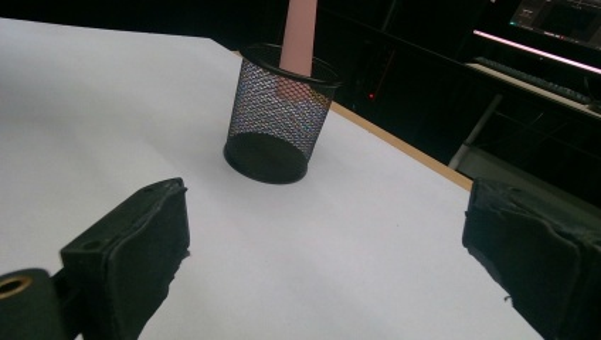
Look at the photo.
Would a 3 centimetres slot accommodate the cup widthwise?
A: No
B: Yes

A: No

How far back from the lens is the cup?
A: 36 centimetres
B: 24 centimetres

B: 24 centimetres

How much distance separates the camera from the pink handle?
A: 23 centimetres
B: 15 centimetres

A: 23 centimetres

